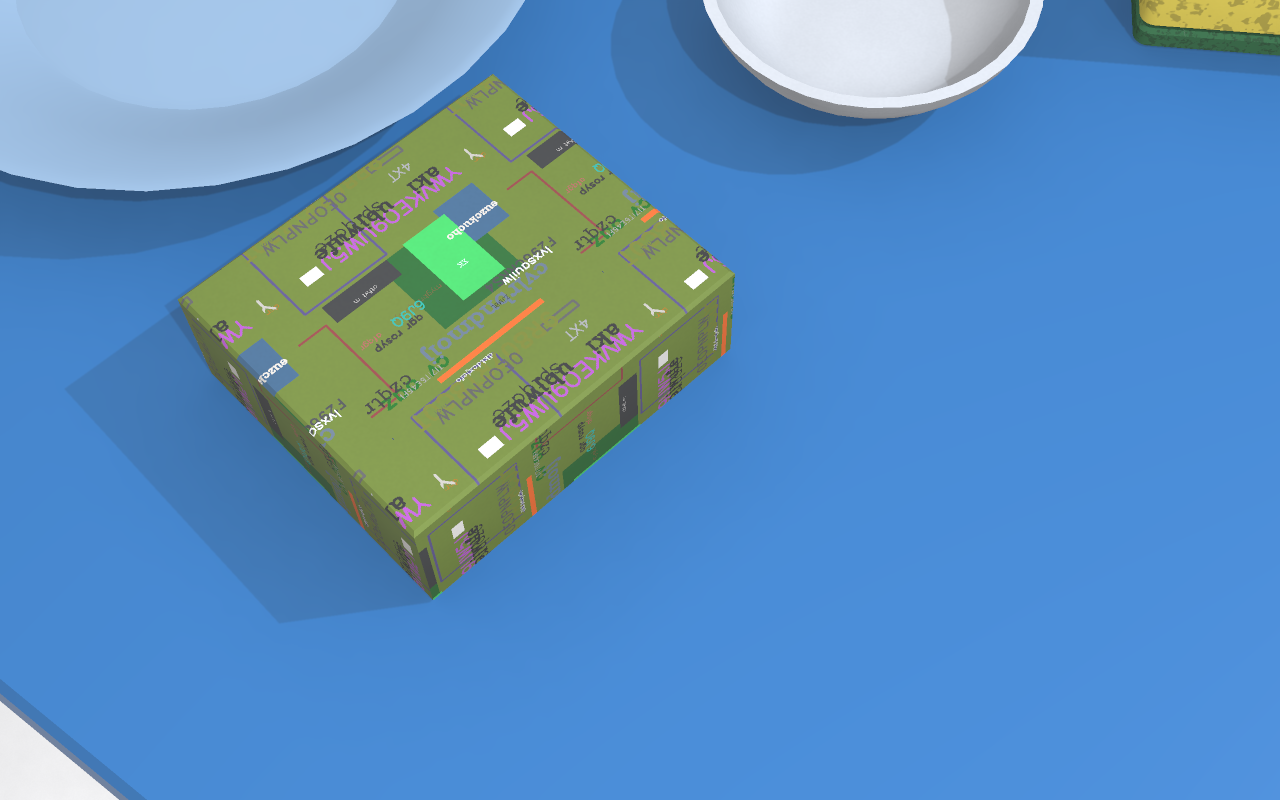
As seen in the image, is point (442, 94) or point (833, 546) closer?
point (833, 546)

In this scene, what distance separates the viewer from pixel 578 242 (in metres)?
0.340

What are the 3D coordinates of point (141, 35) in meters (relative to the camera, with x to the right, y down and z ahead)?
(-0.122, -0.089, 0.405)

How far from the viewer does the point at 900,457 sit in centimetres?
34.8

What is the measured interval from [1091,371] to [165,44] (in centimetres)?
23.2

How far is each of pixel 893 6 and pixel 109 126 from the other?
0.189m

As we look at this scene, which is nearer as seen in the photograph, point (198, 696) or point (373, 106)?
point (198, 696)

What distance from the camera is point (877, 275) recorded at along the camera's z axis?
14.62 inches

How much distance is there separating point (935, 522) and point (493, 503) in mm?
91

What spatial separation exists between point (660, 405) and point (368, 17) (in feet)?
0.427

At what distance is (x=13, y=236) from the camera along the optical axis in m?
0.380

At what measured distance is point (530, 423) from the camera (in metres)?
0.319

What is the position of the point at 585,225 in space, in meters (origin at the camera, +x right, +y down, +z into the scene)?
(-0.011, -0.036, 0.342)

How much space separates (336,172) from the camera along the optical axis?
0.388 m

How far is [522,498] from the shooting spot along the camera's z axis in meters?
0.332

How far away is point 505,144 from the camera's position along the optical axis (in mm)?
353

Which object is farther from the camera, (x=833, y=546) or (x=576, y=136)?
(x=576, y=136)

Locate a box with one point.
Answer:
(463,328)
